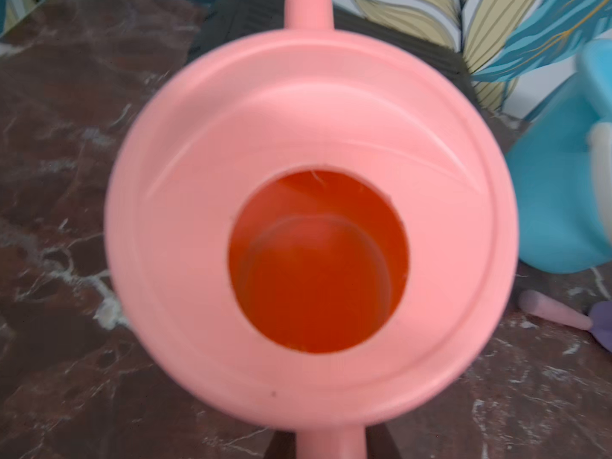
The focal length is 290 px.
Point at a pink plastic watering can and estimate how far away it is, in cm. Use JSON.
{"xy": [386, 175], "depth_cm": 7.0}
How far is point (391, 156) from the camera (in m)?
0.071
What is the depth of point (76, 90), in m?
0.319
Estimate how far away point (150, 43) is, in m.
0.382
